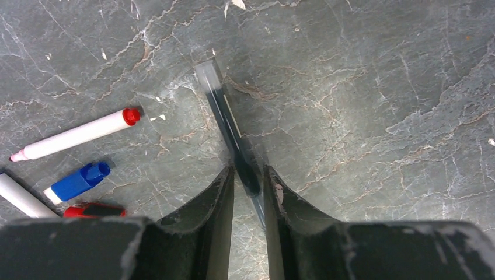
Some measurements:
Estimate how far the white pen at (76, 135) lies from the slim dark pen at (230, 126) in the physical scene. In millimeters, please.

approx. 86 mm

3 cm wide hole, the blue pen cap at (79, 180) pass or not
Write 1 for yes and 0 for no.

1

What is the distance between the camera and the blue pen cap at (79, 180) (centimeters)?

approx. 14.4 cm

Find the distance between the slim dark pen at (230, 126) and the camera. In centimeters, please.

approx. 14.0 cm

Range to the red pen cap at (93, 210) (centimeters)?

approx. 15.7 cm

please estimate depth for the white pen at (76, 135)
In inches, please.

approx. 5.5 in

